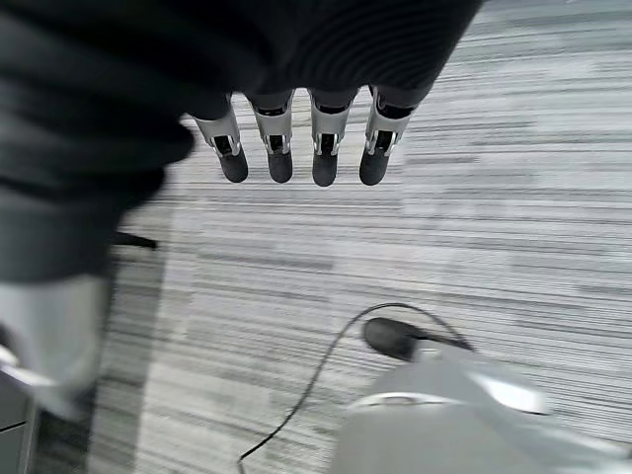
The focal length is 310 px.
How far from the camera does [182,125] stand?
0.070m

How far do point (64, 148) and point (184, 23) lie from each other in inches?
1.88

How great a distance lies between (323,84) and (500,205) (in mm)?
660

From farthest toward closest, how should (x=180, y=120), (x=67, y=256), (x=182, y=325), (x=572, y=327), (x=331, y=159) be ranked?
1. (x=182, y=325)
2. (x=572, y=327)
3. (x=331, y=159)
4. (x=67, y=256)
5. (x=180, y=120)

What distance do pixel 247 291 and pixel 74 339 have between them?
1.898ft

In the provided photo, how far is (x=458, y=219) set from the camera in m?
0.616

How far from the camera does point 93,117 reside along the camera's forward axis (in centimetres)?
6.6

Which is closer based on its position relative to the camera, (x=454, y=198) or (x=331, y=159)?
(x=331, y=159)

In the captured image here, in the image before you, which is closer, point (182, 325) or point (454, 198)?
point (454, 198)

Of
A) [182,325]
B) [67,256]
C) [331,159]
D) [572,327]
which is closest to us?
[67,256]

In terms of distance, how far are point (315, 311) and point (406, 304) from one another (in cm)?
18.7

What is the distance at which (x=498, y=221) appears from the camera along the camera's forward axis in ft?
1.962

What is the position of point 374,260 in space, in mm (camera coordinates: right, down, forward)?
(159, 20, 650)

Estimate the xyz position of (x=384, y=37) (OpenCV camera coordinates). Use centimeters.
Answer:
(1.5, -3.7, 5.5)

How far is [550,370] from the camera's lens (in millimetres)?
545

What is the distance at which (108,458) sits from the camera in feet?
2.512

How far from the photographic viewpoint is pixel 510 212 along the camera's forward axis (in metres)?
0.595

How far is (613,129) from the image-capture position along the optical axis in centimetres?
56.6

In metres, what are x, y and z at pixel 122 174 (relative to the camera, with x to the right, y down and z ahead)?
(-0.049, -0.021, 0.087)

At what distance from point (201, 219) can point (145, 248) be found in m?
0.180

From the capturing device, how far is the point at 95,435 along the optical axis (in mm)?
785

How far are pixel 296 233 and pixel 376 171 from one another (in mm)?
553

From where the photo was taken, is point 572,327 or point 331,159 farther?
point 572,327
